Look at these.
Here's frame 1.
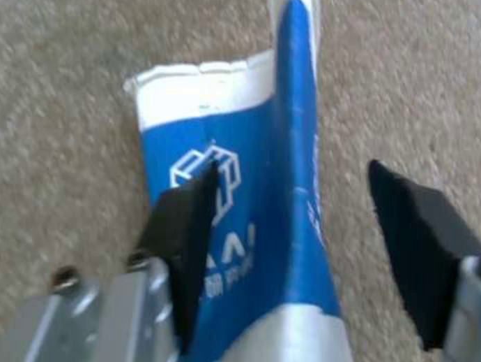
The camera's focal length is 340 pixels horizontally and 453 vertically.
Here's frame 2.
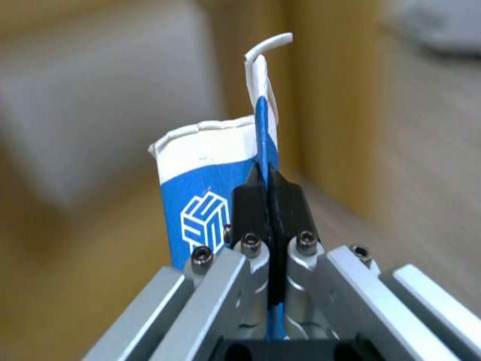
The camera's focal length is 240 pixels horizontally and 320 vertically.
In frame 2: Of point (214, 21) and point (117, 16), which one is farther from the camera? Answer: point (214, 21)
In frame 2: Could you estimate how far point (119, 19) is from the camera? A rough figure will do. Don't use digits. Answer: three hundred fifty millimetres
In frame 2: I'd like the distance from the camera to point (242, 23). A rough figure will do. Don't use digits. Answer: four hundred thirty-eight millimetres
